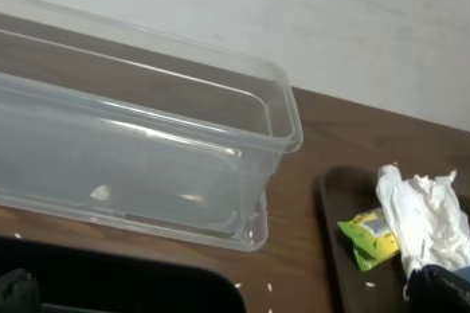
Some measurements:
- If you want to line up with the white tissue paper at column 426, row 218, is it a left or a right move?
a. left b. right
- b.
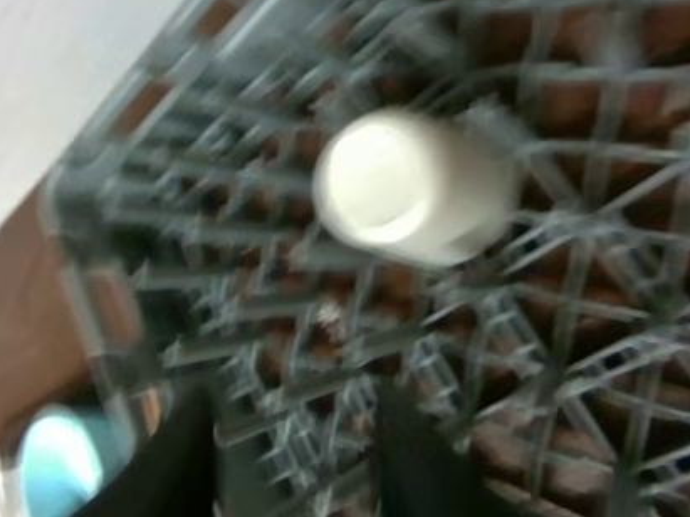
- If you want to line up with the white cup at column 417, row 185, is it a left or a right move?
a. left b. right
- b.
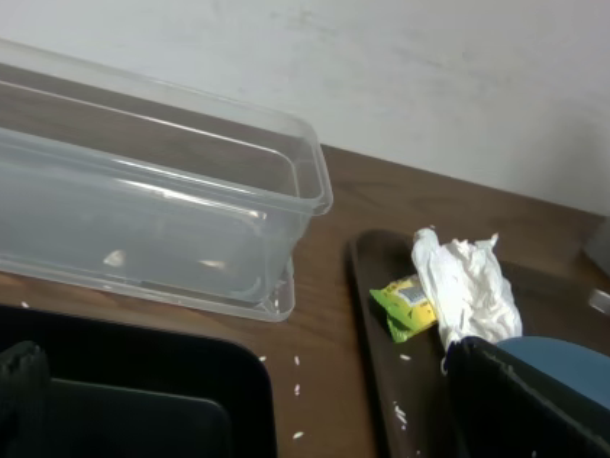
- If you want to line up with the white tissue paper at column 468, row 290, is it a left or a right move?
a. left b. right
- b.
